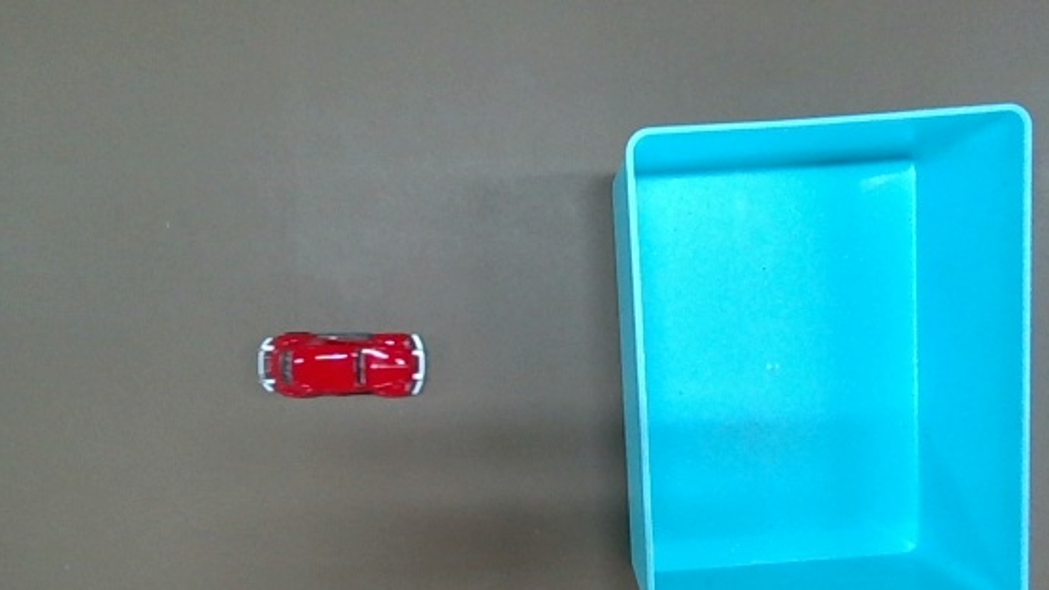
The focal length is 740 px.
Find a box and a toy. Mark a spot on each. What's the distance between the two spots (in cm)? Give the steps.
Box: pixel (974, 365), depth ≈ 48.5 cm
Toy: pixel (344, 365), depth ≈ 51.6 cm
Offset across the image ≈ 42.5 cm
Depth offset = 51.6 - 48.5 = 3.1 cm
Distance = √(offset across the image² + depth offset²) = √(42.5² + 3.1²) = 42.6 cm
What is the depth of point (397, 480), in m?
0.552
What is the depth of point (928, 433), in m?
0.535
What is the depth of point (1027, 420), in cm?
44.7
